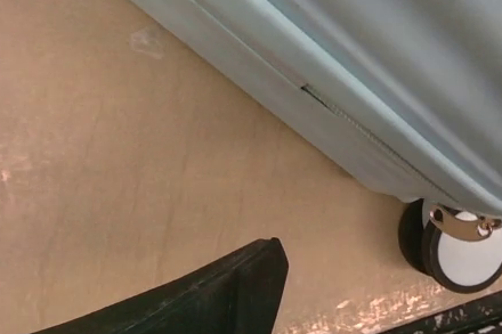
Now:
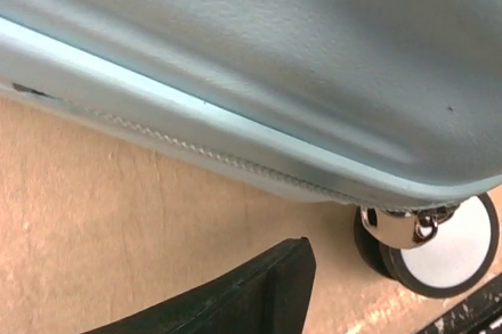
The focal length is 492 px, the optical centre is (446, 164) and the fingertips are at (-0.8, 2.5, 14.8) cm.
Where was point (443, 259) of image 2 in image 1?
[465, 264]
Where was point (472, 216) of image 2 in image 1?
[498, 239]
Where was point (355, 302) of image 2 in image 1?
[385, 279]
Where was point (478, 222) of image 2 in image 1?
[499, 245]
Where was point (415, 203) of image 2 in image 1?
[489, 211]
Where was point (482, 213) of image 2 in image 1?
out of view
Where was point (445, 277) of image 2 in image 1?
[462, 278]
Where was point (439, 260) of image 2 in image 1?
[463, 264]
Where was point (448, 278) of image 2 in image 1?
[464, 279]
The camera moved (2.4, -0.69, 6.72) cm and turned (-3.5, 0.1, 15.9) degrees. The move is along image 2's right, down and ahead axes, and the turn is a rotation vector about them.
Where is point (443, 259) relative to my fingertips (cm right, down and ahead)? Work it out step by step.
Match in image 1: (465, 264)
Lens distortion: small
Without the rotation = (465, 264) rotated by (3.5, -0.1, -15.9) degrees = (486, 225)
Parallax in x = 486 - 443 = 43 px
Pixels from centre = 486 - 446 = 40 px
Depth = (focal length * move right - pixels from centre * move ahead) / parallax = (492 * 2.4 - 40 * 6.72) / 43 = (1180.8 - 268.8) / 43 = 912 / 43 = 21.2 cm
Right of the camera = (x - centre x) * depth / focal length = (443 - 446) * 21.2 / 492 = -0.1 cm
Down from the camera = (y - centre y) * depth / focal length = (259 - 164) * 21.2 / 492 = 4.1 cm
Offset = (right, down, depth) - fingertips = (-0.1, 4.1, 21.2) - (-0.8, 2.5, 14.8) = (0.7, 1.6, 6.4) cm
Is that point where the fingertips would close? no
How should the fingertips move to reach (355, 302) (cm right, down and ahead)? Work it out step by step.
Match in image 1: (385, 279)
Lens distortion: small
Without the rotation = (385, 279) rotated by (3.5, -0.1, -15.9) degrees = (414, 260)
Parallax in x = 414 - 355 = 59 px
Pixels from centre = 414 - 446 = -32 px
Depth = (focal length * move right - pixels from centre * move ahead) / parallax = (492 * 2.4 - (-32) * 6.72) / 59 = (1180.8 - (-215.04)) / 59 = 1395.84 / 59 = 23.7 cm
Right of the camera = (x - centre x) * depth / focal length = (355 - 446) * 23.7 / 492 = -4.4 cm
Down from the camera = (y - centre y) * depth / focal length = (302 - 164) * 23.7 / 492 = 6.6 cm
Offset = (right, down, depth) - fingertips = (-4.4, 6.6, 23.7) - (-0.8, 2.5, 14.8) = (-3.6, 4.1, 8.9) cm
Is that point where the fingertips would close? no
